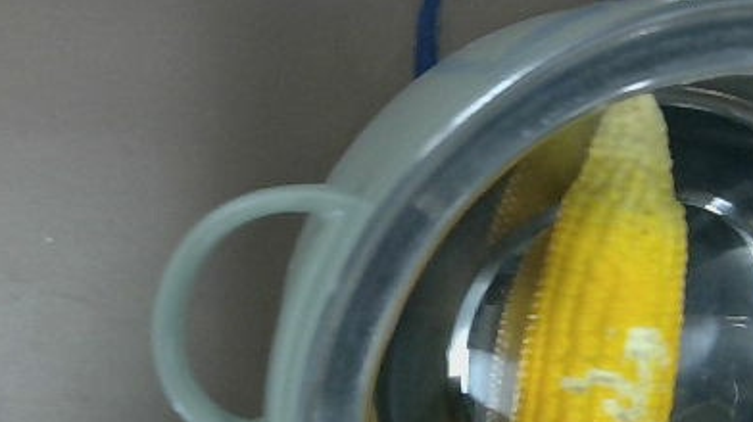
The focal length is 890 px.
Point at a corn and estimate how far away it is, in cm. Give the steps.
Location: (598, 353)
Edge pixels: (520, 372), (671, 397)
Size in pixels = sqrt((671 - 520)^2 + (397 - 372)^2) = 153 px
Physical size: about 4.8 cm
Depth = focal length * physical size / size in pixels = 890 * 4.8 / 153 = 27.9 cm
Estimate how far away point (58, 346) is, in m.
0.345
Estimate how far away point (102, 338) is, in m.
0.346
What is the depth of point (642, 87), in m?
0.220
